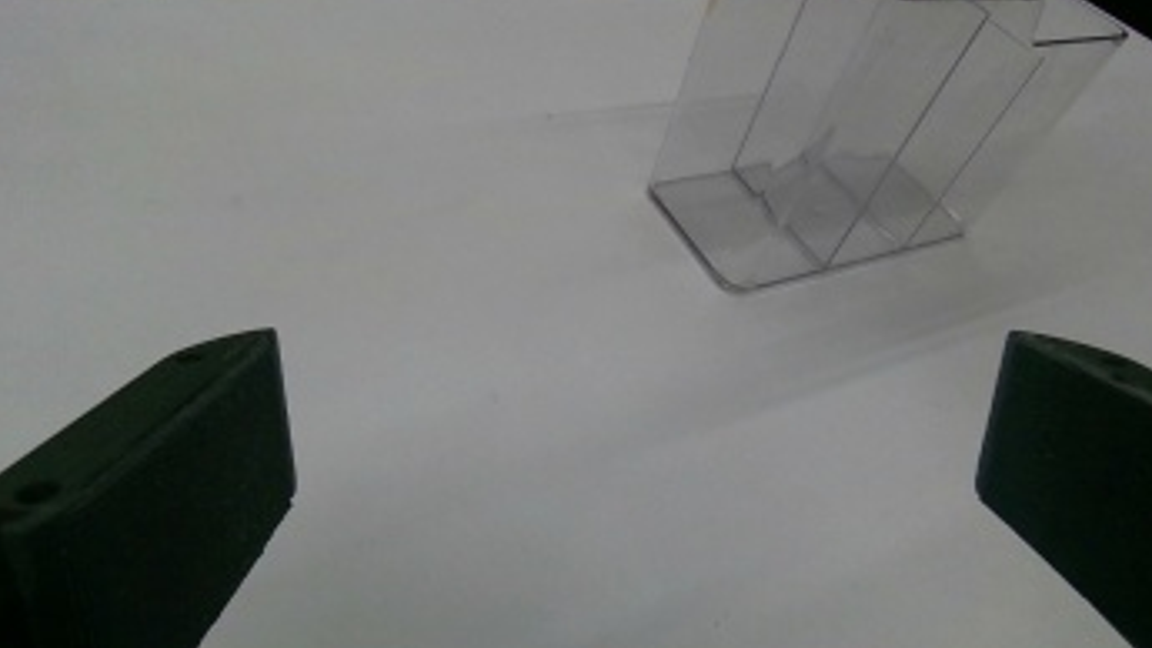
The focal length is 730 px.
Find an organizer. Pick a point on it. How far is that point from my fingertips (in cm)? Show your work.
Where the fingertips would meet: at (653, 392), depth ~ 11.2 cm
Organizer: at (889, 68), depth ~ 18.6 cm
Forward = object depth - fingertip depth = 18.6 - 11.2 = 7.4 cm
Right of the fingertips ~ 6.8 cm
Down from the fingertips ~ -8.0 cm
Straight-line distance = sqrt(forward**2 + right**2 + down**2) = sqrt(7.4**2 + 6.8**2 + (-8.0)**2) = 12.8 cm
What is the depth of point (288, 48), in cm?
27.9
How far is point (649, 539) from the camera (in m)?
0.177
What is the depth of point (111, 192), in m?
0.213
